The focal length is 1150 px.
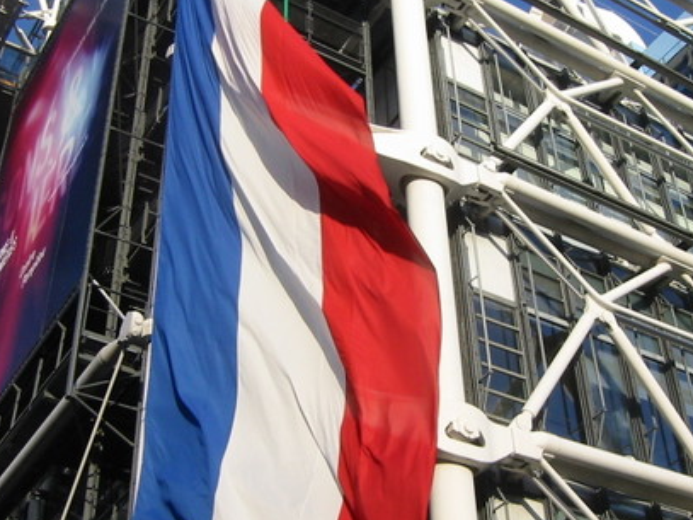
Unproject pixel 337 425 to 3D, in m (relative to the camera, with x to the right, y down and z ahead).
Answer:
(-0.09, 1.83, 12.80)

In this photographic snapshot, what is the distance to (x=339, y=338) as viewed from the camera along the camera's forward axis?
13576mm

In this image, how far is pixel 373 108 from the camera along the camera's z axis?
777 inches

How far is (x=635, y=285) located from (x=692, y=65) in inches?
647

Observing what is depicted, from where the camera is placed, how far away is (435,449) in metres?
13.2

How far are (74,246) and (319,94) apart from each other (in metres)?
4.29

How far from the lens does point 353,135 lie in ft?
51.5

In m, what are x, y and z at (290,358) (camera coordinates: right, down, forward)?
(-0.63, 1.11, 12.98)

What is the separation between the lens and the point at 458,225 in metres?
17.1

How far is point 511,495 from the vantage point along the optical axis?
14.5 m

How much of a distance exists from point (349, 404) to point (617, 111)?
1185 centimetres

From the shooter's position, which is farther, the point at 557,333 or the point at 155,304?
the point at 557,333

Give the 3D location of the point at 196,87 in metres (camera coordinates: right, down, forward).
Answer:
(-1.90, -2.18, 14.59)

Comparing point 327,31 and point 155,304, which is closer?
point 155,304

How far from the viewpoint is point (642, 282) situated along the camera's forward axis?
59.0 feet

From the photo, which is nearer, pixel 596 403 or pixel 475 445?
pixel 475 445

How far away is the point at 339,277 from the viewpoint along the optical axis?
46.6 ft

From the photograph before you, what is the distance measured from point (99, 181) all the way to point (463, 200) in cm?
537

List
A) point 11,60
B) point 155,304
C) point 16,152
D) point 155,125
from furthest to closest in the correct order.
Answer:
point 11,60 > point 16,152 > point 155,125 > point 155,304

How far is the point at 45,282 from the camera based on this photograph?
1784 cm

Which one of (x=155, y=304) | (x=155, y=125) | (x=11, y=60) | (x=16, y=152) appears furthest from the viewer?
(x=11, y=60)

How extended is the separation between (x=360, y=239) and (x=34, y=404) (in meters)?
5.24

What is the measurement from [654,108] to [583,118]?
221 cm
